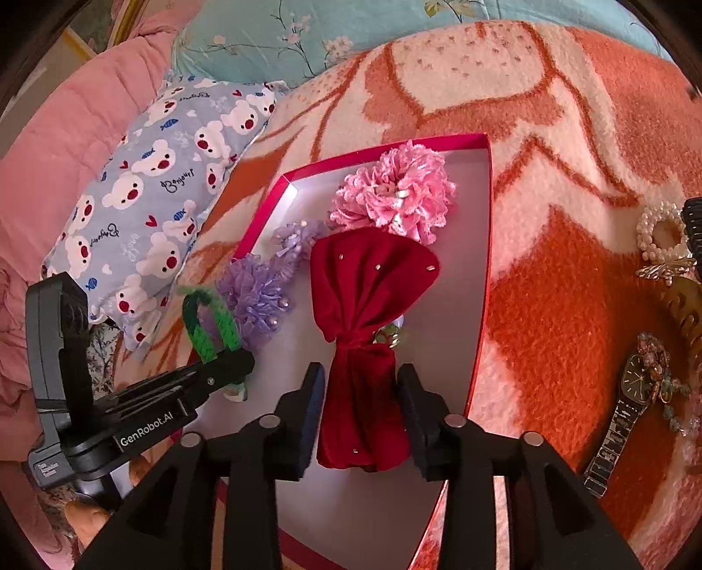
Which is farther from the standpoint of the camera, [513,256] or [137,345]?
[137,345]

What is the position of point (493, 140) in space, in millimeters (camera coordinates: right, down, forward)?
(117, -138, 180)

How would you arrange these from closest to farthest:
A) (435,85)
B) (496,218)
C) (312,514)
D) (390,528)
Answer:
(390,528), (312,514), (496,218), (435,85)

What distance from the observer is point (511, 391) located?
11.5 cm

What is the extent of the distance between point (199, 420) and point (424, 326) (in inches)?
8.25

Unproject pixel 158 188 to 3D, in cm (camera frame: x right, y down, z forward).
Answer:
(-29.6, -16.8, 29.9)

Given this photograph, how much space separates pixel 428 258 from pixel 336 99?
0.328 meters

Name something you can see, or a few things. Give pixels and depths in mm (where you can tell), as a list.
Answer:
- dark red velvet bow [364,281]: 134 mm
- bear-print pillow [154,197]: 297 mm
- pearl ring [658,233]
- pink-rimmed white box [465,263]: 143 mm
- green braided band [231,327]
- wristwatch [636,386]

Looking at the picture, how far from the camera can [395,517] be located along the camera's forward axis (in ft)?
0.337

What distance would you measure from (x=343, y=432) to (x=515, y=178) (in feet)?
0.660

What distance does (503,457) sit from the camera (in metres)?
0.065

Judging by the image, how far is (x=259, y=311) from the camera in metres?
0.189

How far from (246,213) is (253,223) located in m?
0.102

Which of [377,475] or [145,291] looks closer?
[377,475]

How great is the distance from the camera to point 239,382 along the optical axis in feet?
0.598

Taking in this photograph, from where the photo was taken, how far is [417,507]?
10.1 cm

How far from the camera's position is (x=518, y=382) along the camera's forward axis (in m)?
0.115

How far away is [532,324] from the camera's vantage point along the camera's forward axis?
0.403 ft
